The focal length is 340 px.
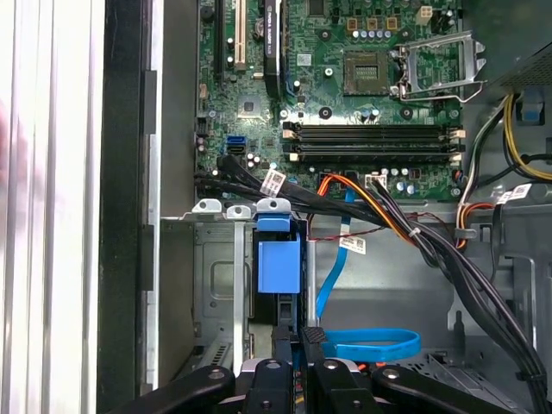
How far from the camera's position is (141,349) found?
0.16m

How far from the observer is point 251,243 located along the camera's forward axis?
0.18 metres

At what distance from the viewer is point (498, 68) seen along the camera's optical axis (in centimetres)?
27.1

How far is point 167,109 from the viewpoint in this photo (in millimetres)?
191

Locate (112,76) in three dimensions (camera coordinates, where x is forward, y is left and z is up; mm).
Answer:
(163, 77, 65)

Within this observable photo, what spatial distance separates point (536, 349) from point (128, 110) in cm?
27.8

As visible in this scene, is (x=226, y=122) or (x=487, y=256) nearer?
(x=487, y=256)

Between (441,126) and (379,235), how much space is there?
11.4 centimetres

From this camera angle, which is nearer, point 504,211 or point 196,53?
point 504,211

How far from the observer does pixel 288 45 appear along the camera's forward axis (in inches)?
11.80

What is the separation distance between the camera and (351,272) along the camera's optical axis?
329mm

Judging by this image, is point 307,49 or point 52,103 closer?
point 307,49

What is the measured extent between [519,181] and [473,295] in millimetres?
164

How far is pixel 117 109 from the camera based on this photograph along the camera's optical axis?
0.16 meters

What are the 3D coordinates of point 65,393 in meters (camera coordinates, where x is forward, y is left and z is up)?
(0.333, 0.205, -0.180)

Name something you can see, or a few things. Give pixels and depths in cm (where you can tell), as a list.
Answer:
- blue data cable [371,343]
- grey drive cage [216,285]: 32.5 cm
- disk [278,259]: 17.3 cm

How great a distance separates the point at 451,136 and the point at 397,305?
0.16 meters

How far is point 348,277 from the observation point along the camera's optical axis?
0.33 metres
